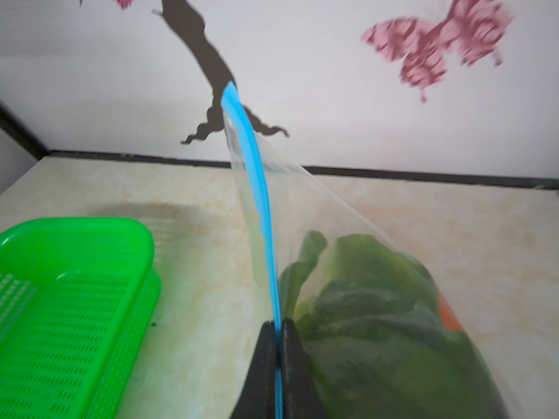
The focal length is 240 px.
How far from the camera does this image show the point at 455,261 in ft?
1.074

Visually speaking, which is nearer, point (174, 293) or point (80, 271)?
point (174, 293)

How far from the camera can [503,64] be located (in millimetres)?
314

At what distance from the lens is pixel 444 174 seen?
0.438 m

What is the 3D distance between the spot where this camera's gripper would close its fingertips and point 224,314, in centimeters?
25.7

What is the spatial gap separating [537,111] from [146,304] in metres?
0.608

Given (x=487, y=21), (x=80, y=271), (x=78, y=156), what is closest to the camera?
(x=487, y=21)

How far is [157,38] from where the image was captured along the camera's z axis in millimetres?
378

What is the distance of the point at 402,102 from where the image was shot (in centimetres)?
37.5

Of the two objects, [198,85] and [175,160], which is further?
[175,160]

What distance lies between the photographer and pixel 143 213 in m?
0.453

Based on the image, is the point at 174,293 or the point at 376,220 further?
the point at 376,220

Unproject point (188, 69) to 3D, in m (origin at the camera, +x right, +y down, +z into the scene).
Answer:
(-0.162, -0.233, 0.407)

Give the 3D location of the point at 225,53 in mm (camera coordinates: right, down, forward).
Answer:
(-89, -241, 377)

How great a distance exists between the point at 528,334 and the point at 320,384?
0.243 meters

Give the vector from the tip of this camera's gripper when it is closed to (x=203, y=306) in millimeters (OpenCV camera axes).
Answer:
(-106, 81, 240)

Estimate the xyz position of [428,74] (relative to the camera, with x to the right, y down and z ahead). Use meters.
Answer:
(0.220, -0.187, 0.341)

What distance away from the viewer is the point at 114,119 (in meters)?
0.522

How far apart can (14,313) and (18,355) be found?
0.057 metres

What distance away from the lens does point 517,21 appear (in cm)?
28.0

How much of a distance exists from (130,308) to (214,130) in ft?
1.145

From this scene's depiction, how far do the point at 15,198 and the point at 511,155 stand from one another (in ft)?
3.298

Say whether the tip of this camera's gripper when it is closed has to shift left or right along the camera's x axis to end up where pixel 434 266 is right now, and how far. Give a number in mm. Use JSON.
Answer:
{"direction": "right", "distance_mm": 214}

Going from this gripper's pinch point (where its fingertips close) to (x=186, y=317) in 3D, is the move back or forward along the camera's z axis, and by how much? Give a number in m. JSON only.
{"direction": "forward", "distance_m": 0.235}

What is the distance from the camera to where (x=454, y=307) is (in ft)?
0.973

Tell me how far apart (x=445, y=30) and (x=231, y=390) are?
1.630 ft

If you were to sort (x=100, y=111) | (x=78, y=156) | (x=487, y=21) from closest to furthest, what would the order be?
(x=487, y=21)
(x=100, y=111)
(x=78, y=156)
